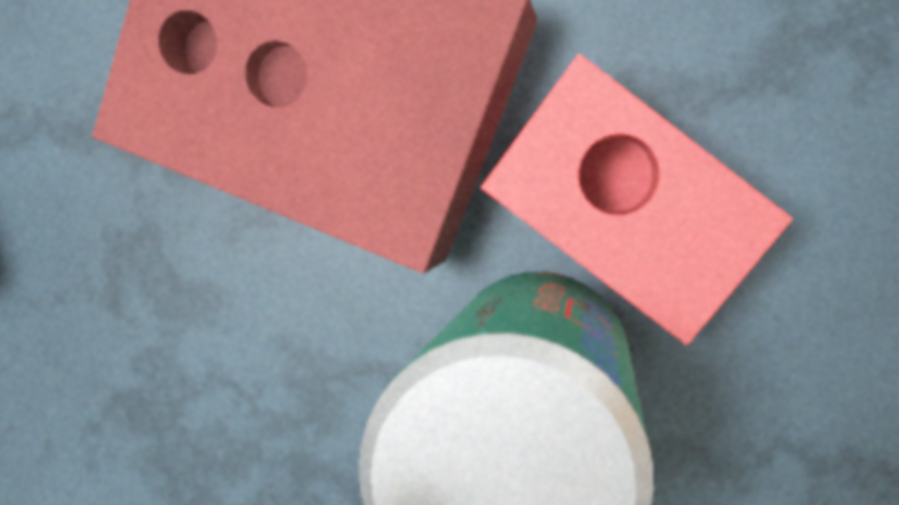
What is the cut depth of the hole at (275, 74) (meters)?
about 0.01 m
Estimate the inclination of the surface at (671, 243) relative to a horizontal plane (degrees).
about 0°
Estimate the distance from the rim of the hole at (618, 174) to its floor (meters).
about 0.03 m
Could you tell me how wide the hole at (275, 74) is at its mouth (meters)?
about 0.02 m
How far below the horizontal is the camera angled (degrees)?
about 78°
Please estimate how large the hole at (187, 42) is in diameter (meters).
about 0.02 m
